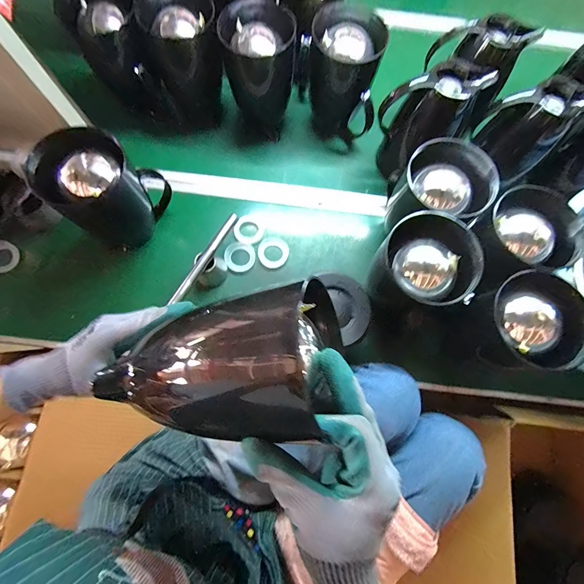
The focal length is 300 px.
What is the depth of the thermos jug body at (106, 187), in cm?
52.0
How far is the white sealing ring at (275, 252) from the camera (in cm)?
58.4
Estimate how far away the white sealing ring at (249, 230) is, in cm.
59.1
